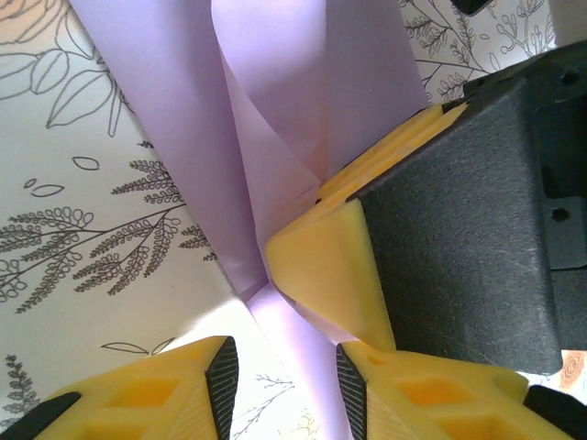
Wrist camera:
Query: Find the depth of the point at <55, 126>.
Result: 3.2 inches
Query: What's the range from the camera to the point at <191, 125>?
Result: 3.8 inches
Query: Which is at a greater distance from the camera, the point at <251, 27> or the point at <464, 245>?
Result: the point at <251, 27>
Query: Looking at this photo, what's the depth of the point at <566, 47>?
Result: 2.6 inches
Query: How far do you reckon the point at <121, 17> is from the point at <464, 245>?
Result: 3.6 inches
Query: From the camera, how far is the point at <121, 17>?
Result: 3.3 inches
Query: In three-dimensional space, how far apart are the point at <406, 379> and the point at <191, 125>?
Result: 3.1 inches
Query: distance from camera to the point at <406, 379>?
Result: 2.6 inches
